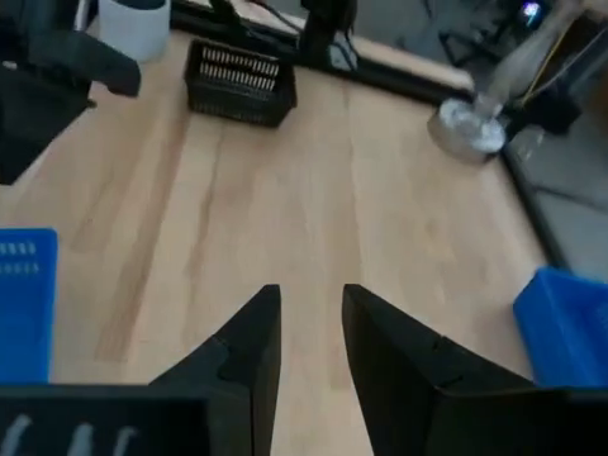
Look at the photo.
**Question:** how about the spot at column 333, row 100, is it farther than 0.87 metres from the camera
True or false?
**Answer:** False

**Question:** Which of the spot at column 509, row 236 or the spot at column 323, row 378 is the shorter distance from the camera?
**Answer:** The spot at column 323, row 378

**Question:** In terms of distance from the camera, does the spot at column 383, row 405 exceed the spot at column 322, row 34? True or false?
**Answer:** False

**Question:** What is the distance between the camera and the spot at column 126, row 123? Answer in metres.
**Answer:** 0.507 metres

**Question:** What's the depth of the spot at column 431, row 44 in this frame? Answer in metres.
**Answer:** 3.016 metres

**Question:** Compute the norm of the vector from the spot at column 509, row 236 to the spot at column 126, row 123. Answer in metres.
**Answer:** 0.557 metres

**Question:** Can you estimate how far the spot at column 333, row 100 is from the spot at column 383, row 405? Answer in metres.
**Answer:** 0.666 metres

